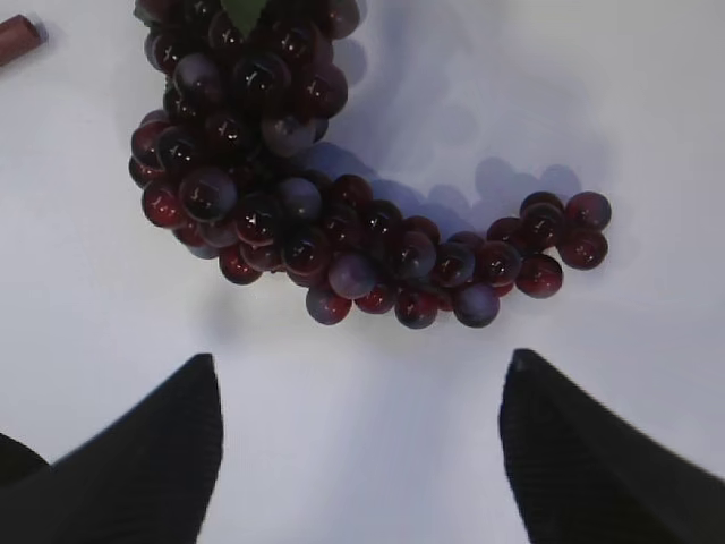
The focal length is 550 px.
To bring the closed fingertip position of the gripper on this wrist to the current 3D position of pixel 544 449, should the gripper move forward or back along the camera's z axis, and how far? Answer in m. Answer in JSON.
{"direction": "back", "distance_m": 0.024}

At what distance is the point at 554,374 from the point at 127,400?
208 millimetres

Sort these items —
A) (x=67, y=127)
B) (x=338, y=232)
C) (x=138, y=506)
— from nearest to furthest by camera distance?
(x=138, y=506)
(x=338, y=232)
(x=67, y=127)

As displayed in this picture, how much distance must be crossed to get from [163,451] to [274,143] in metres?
0.124

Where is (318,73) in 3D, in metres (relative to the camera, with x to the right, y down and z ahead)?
(-0.015, -0.057, 0.181)

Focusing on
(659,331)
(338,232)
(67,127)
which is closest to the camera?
(338,232)

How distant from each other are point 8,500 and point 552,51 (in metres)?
0.248

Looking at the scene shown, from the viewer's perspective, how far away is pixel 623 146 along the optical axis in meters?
0.254

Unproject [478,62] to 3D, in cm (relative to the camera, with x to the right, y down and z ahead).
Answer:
(5.0, -8.2, 24.5)

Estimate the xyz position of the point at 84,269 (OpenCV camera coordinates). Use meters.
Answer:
(-0.122, 0.008, 0.243)

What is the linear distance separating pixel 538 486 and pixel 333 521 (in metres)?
0.192

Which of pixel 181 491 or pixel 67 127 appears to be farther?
pixel 67 127

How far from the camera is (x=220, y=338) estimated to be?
0.823 ft

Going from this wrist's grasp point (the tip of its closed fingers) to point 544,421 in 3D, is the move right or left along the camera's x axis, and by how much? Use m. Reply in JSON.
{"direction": "right", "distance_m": 0.032}

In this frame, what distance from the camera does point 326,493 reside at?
264 millimetres

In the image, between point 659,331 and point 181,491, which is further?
point 659,331

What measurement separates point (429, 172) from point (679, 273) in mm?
127

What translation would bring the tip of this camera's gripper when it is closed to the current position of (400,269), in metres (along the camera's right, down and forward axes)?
(0.015, -0.018, 0.093)

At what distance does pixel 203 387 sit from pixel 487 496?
0.687 feet

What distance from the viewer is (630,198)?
256 mm

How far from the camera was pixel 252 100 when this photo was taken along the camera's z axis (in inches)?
7.17

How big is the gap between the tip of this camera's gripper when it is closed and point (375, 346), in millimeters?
137

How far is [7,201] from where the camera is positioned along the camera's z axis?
23.7 cm

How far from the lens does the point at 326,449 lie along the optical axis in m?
0.261

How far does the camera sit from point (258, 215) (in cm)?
18.9

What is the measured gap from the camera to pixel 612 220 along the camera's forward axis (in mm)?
257

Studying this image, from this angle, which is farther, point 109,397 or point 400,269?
point 109,397
